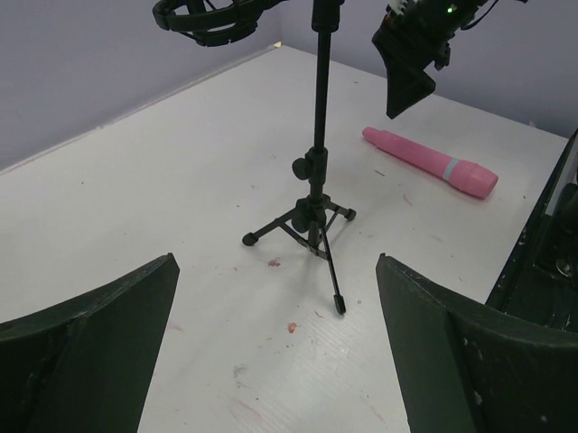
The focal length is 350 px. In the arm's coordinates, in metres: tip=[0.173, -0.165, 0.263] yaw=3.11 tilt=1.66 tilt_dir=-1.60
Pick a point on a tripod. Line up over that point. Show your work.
Tripod: at (308, 216)
Spot straight below the gripper: (288, 430)
Error right in the image ≈ 0.023 m
Error up in the image ≈ 0.199 m
Image right, in the arm's axes = (cos(yaw), sin(yaw)) = (cos(3.11), sin(3.11)) = (-1.000, 0.032)
Image up, in the arm's axes = (-sin(yaw), cos(yaw)) = (-0.032, -1.000)
Move = error right * image right + error up * image up = 0.023 * (-1.000, 0.032) + 0.199 * (-0.032, -1.000) = (-0.029, -0.198) m
Goal = tip + move = (0.173, -0.165) + (-0.029, -0.198) = (0.144, -0.363) m
Distance to move = sqrt((-0.029)^2 + (-0.198)^2) = 0.200 m
Lined up before moving (within 0.02 m)? 0.200 >= 0.02, so no
